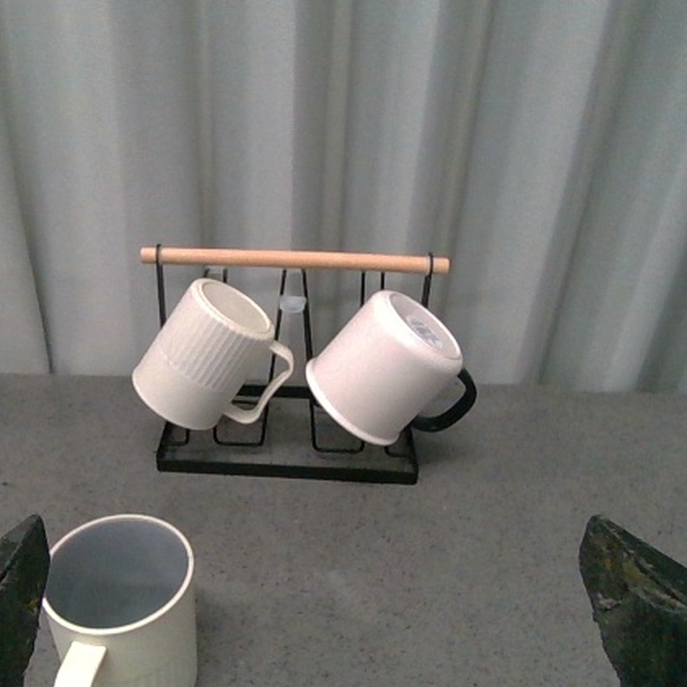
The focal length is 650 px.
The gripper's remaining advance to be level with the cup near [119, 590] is 21.5 centimeters.
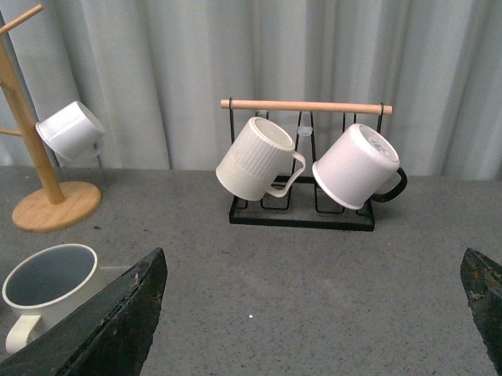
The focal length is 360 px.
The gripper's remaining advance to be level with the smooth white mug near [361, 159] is 33.2 centimeters.
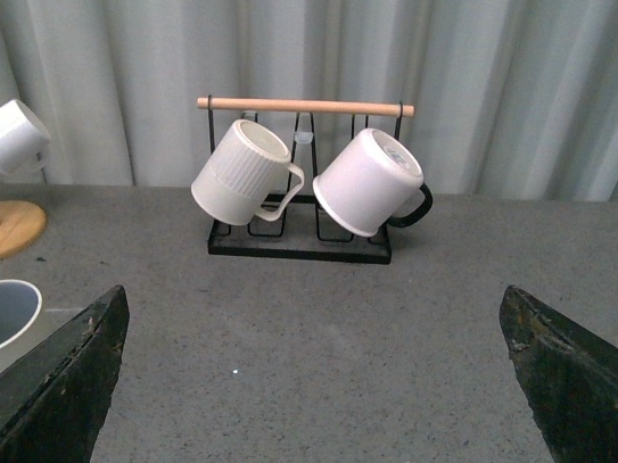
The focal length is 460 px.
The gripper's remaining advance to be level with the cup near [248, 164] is 35.3 centimeters.
